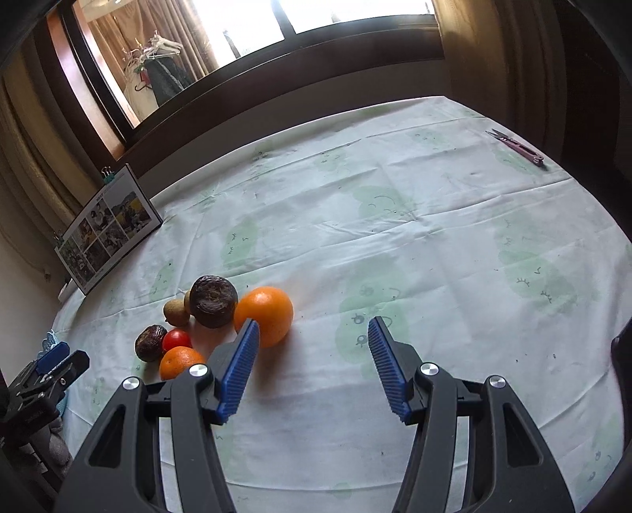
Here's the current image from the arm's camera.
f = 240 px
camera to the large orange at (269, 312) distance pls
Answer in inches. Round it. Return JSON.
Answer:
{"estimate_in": 6}
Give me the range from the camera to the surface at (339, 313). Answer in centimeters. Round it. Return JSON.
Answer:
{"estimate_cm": 16}
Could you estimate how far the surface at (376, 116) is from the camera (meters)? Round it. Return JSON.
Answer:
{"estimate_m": 0.36}
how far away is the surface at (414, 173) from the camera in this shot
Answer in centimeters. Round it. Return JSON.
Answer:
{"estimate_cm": 23}
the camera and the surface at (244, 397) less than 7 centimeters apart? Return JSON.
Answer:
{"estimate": false}
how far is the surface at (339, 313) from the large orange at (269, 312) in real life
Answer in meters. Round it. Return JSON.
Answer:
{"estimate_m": 0.05}
